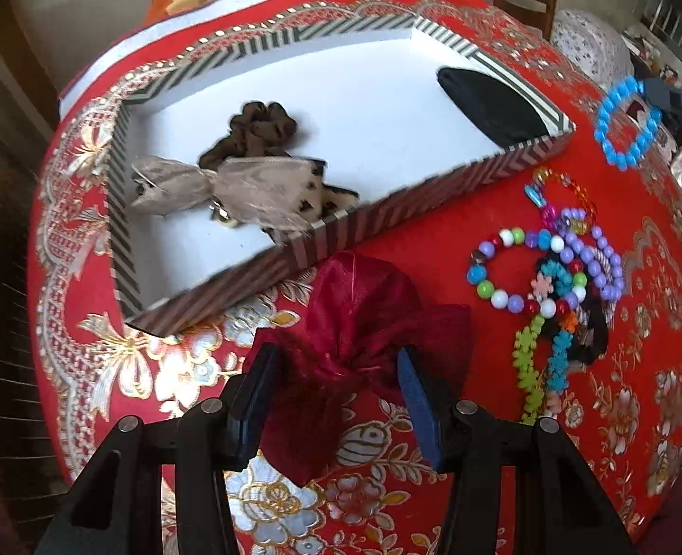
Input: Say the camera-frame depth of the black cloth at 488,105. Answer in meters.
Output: The camera is 0.175 meters from the black cloth at 488,105.
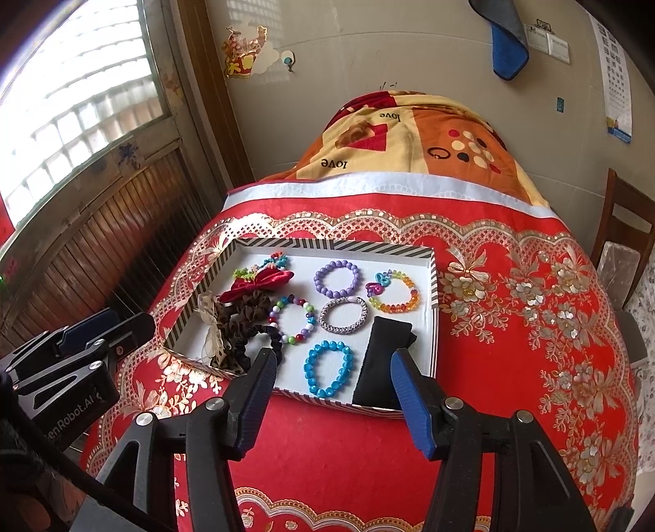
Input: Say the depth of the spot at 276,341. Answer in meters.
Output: The camera is 0.292 meters from the spot at 276,341.
